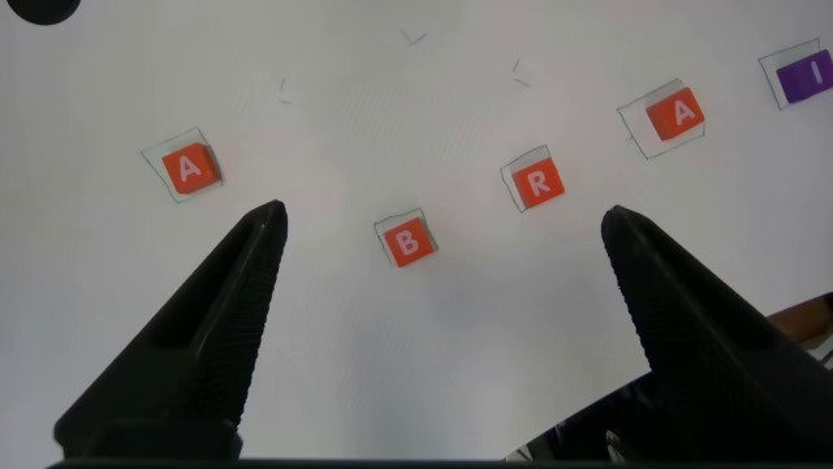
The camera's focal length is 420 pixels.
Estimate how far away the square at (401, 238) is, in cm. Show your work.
Real size ≈ 3.5 cm
Opposite edges: (384, 247), (427, 227)
Size in the image = sqrt((427 - 384)^2 + (247 - 227)^2) = 47 px
Distance from the camera = focal length * real size / size in the image = 420 * 3.5 / 47 = 31.3 cm
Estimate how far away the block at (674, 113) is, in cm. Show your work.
Real size ≈ 2.9 cm
Opposite edges: (667, 98), (684, 132)
Size in the image = sqrt((684 - 667)^2 + (132 - 98)^2) = 38 px
Distance from the camera = focal length * real size / size in the image = 420 * 2.9 / 38 = 32.1 cm
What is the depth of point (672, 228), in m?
0.34
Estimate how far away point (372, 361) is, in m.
0.34
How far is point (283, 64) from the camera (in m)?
0.33
